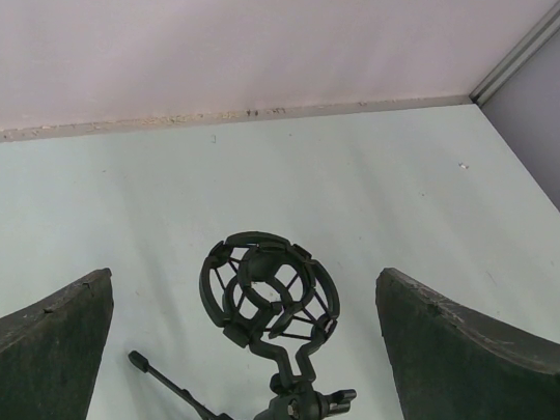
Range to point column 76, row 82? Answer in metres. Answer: Around 0.481 m.
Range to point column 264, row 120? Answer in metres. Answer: Around 0.656 m.
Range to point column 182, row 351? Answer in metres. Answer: Around 0.423 m.
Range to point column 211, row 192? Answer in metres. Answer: Around 0.541 m.
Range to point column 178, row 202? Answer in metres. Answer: Around 0.515 m.
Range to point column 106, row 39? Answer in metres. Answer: Around 0.454 m.
